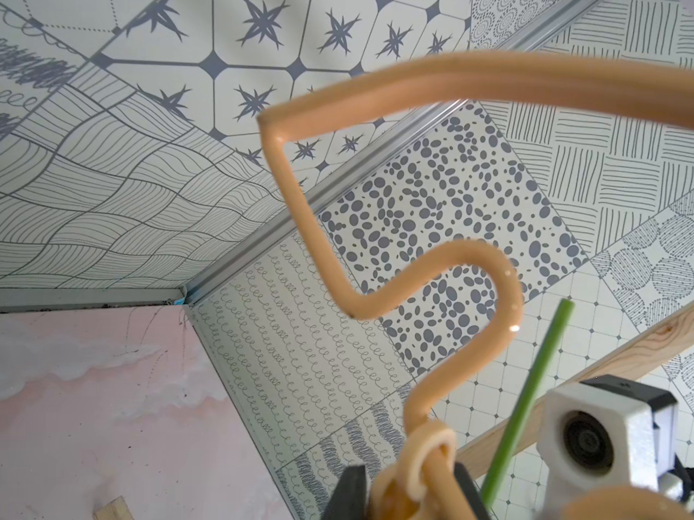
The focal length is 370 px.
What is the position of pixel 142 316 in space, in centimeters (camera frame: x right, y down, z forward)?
(-28.6, 7.8, 57.9)

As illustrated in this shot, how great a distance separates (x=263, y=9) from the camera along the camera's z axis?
33.3 centimetres

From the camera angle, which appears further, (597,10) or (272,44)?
(597,10)

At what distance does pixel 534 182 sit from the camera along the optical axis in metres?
0.573

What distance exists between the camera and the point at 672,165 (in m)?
0.507

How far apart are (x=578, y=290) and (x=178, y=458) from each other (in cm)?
60.6

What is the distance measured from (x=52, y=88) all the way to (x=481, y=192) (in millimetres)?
526

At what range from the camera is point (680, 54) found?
0.519 m

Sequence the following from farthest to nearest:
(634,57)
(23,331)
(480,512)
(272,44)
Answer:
(634,57)
(23,331)
(272,44)
(480,512)

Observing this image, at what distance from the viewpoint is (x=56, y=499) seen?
1.199 feet

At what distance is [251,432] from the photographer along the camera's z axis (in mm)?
696

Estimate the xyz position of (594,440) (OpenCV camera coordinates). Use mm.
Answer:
(89, 61, 117)

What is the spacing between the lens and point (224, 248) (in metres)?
0.680

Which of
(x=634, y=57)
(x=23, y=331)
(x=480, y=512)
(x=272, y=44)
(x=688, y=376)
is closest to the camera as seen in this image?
(x=480, y=512)

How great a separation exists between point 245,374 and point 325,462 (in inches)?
8.26

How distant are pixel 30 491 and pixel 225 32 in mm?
403

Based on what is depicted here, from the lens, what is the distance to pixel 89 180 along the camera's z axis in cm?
39.6

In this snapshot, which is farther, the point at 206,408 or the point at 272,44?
the point at 206,408

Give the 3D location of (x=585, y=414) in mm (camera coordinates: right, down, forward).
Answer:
(87, 53, 120)

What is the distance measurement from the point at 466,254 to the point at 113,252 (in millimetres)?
534

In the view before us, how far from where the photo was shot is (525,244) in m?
0.570

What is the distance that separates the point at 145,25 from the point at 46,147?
129 millimetres

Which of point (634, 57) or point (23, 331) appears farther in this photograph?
point (634, 57)
